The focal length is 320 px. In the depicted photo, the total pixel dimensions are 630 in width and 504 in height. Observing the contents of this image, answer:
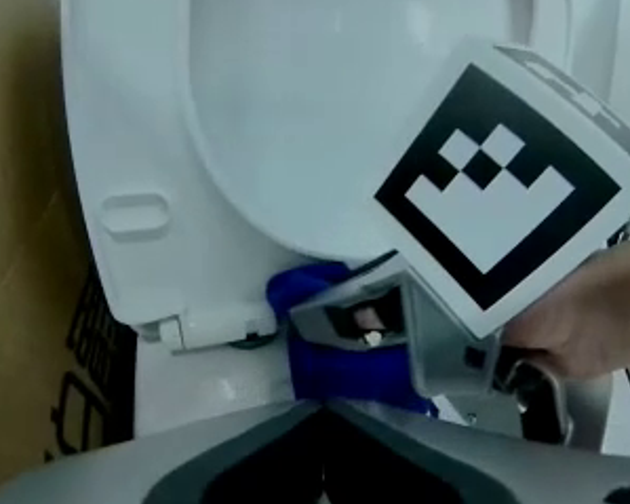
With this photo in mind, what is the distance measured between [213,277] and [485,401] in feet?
0.634

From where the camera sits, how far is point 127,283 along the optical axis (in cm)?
20.5

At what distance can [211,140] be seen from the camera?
6.98 inches

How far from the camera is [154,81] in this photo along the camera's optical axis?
0.147 metres

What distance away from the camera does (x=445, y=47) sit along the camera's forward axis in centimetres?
18.8

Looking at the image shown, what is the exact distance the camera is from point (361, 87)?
18.9 cm

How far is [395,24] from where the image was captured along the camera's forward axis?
0.171 m

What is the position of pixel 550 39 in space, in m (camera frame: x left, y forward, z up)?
(-0.200, 0.197, 0.179)

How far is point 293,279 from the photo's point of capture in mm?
224

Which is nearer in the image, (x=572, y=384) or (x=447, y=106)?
(x=447, y=106)

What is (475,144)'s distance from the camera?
0.313 feet

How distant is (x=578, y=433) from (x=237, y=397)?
0.675 feet

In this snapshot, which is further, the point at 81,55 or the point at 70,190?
the point at 70,190

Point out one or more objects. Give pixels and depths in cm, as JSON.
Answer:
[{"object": "raised toilet seat", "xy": [142, 55], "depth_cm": 13.7}]

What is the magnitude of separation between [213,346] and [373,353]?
0.122 meters

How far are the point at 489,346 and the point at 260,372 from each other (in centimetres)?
16.4

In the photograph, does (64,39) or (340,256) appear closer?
(64,39)

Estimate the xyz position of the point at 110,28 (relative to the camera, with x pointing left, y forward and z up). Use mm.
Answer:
(104, 123, 112)
